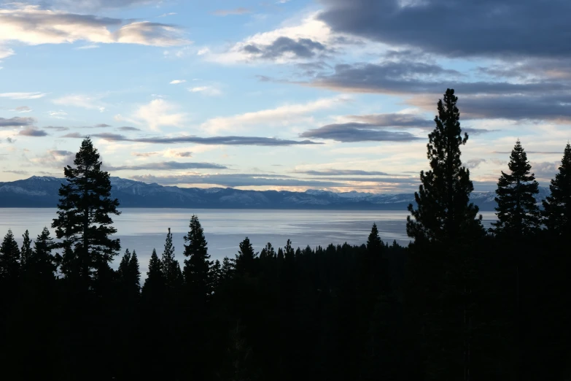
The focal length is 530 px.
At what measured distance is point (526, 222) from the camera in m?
43.4

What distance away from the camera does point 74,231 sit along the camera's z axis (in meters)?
29.8

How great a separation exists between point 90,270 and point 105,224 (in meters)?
2.79

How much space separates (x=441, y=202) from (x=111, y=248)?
18.6m

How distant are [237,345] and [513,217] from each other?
3055 centimetres

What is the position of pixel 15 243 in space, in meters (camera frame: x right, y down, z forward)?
(-34.55, 6.77, 68.00)

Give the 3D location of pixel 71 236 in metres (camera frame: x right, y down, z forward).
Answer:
(-12.31, 2.67, 30.59)

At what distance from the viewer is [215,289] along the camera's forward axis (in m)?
48.3

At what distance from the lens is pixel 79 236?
3106 cm

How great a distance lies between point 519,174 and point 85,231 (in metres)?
34.5

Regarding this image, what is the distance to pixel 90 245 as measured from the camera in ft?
99.0

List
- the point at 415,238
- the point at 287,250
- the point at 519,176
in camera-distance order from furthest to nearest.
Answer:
the point at 287,250
the point at 519,176
the point at 415,238

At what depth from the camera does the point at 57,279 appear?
34750 mm

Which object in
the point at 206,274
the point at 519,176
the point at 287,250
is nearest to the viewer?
the point at 519,176

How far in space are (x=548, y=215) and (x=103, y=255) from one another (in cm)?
3359

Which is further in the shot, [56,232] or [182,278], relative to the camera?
[182,278]

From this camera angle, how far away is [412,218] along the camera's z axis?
2967cm

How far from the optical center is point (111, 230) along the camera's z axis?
30.8 meters

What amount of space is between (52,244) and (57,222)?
2.08 meters

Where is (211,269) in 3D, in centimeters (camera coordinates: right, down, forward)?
(-812, 864, 5800)

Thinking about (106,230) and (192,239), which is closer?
(106,230)

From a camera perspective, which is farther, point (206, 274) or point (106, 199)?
point (206, 274)

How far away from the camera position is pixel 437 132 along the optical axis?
92.4ft
